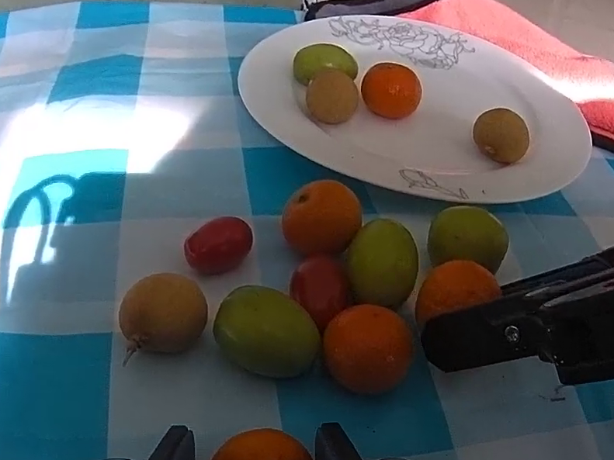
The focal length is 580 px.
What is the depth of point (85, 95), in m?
0.316
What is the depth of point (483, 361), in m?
0.163
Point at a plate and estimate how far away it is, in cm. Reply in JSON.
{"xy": [428, 153], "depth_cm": 28.0}
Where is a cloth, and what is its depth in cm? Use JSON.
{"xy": [40, 157], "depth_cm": 27.5}
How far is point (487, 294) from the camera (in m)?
0.185
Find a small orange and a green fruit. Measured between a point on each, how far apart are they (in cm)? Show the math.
Small orange: pixel (368, 343), depth ≈ 18.1 cm
Green fruit: pixel (265, 332), depth ≈ 18.2 cm
Difference across the image ≈ 3.3 cm
Depth difference = 18.2 - 18.1 = 0.1 cm
Distance = √(difference across the image² + depth difference²) = √(3.3² + 0.1²) = 3.3 cm
